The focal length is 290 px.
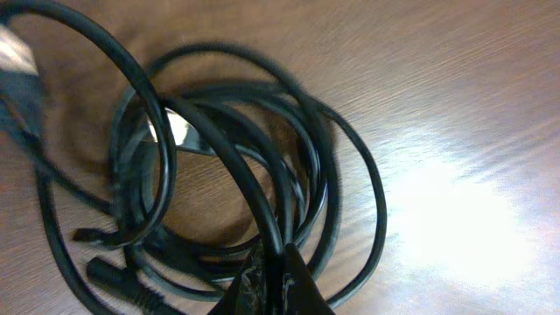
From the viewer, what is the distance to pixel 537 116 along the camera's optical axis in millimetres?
236

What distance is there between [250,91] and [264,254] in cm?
11.1

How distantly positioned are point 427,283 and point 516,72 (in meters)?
0.186

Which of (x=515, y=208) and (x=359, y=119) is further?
(x=515, y=208)

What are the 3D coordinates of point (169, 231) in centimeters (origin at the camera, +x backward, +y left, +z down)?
(-17.6, 6.9, 4.5)

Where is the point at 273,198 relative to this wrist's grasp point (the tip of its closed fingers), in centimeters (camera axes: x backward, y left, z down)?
(-9.1, 0.4, -0.8)

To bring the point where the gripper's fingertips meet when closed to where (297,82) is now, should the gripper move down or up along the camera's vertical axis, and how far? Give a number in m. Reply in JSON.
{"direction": "up", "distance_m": 0.082}

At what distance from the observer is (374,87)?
7.66 inches

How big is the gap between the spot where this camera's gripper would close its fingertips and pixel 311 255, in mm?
117

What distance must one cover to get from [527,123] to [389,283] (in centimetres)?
17.5

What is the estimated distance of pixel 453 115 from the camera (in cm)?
21.4

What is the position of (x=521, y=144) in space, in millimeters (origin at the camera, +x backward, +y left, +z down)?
(-237, -203, -11)

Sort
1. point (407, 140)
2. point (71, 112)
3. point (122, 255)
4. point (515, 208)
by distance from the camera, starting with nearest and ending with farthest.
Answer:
point (71, 112), point (122, 255), point (407, 140), point (515, 208)

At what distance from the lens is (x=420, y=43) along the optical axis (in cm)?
19.7

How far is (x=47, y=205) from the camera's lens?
157 mm

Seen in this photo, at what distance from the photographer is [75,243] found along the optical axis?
165 mm

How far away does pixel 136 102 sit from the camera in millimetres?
155

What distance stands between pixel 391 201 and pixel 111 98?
0.198m

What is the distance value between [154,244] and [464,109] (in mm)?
239

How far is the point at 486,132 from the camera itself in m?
0.225

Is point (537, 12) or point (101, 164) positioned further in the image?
point (537, 12)

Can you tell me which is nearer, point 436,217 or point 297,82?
point 297,82

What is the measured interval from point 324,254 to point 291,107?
4.11 inches

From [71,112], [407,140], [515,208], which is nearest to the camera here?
[71,112]

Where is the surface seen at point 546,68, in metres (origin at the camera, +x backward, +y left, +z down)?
(-0.229, -0.216, -0.073)

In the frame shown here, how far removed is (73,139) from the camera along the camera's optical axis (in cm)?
15.6

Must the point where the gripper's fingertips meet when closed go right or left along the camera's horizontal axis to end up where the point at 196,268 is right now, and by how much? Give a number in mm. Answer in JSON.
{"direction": "left", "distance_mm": 52}
